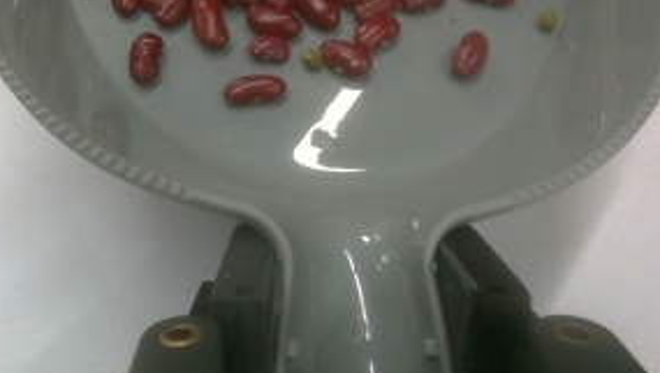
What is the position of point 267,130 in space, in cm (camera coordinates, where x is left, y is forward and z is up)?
(1.7, 13.9, 1.5)

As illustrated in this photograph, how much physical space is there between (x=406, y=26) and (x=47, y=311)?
0.466ft

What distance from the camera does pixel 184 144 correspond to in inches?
5.09

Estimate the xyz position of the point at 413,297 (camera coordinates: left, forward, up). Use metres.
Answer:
(-0.014, 0.087, -0.019)

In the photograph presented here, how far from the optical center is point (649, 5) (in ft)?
0.501

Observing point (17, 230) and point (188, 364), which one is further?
point (17, 230)

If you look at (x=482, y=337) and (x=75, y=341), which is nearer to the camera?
(x=482, y=337)

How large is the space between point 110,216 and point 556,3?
0.539ft

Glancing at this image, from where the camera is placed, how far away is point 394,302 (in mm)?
86

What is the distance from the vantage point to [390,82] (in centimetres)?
16.3

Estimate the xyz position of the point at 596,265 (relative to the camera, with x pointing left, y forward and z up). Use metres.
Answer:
(-0.083, 0.159, -0.025)

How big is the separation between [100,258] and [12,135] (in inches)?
2.29

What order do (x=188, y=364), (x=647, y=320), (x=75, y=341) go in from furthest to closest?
(x=647, y=320)
(x=75, y=341)
(x=188, y=364)

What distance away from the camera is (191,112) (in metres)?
0.137

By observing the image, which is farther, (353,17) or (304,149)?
(353,17)

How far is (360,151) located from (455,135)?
32mm

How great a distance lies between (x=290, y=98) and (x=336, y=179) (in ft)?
0.117

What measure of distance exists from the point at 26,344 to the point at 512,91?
0.163 meters

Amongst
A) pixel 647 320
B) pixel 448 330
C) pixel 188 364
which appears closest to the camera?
pixel 188 364

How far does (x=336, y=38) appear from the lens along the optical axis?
6.63 inches

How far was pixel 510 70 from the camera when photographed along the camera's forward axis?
6.72 inches

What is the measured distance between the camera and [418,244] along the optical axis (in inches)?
3.60

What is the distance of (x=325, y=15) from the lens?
6.53 inches
